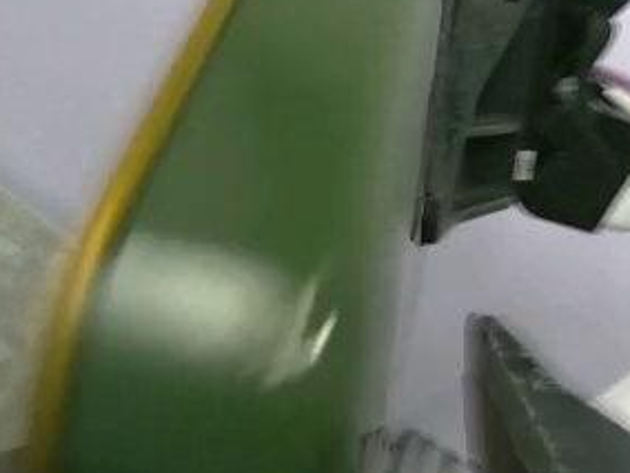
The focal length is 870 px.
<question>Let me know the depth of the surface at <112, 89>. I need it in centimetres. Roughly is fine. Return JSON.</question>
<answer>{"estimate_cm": 89}</answer>
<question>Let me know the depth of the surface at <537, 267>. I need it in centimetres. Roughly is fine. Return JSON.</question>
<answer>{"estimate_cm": 82}</answer>
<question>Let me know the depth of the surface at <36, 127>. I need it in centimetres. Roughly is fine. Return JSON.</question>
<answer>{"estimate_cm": 92}</answer>
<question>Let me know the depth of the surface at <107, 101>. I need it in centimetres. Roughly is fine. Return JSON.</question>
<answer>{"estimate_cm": 89}</answer>
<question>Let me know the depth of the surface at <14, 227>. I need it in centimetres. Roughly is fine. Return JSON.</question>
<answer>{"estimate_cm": 84}</answer>
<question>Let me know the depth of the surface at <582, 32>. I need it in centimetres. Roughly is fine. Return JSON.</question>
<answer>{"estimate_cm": 35}</answer>
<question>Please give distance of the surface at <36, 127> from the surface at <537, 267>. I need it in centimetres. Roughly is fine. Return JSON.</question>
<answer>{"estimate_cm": 53}</answer>
